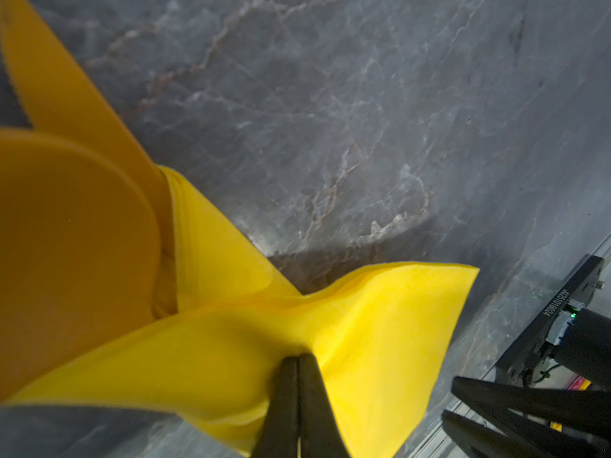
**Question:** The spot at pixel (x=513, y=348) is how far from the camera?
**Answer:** approx. 257 millimetres

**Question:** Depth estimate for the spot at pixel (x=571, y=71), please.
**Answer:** approx. 158 millimetres

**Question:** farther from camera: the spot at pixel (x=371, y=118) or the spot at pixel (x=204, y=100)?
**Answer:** the spot at pixel (x=371, y=118)

